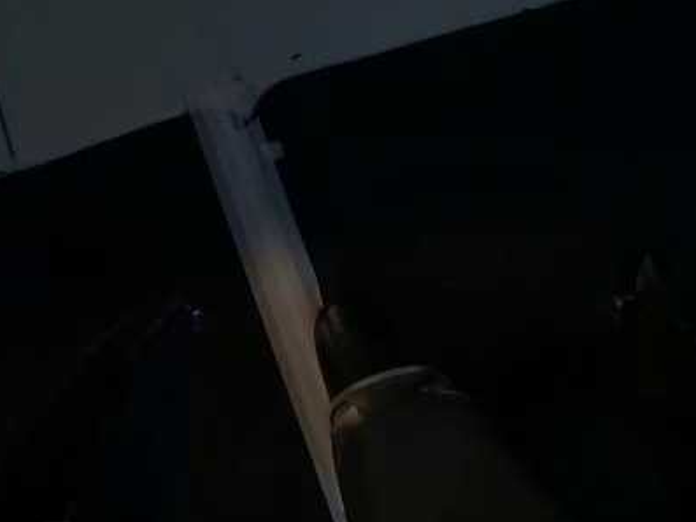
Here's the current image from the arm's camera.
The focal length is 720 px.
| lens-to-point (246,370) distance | 64 centimeters. |
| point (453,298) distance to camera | 64 centimeters. |
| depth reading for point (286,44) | 64 centimeters. |
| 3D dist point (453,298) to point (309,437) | 18 centimeters. |
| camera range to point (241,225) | 64 centimeters. |
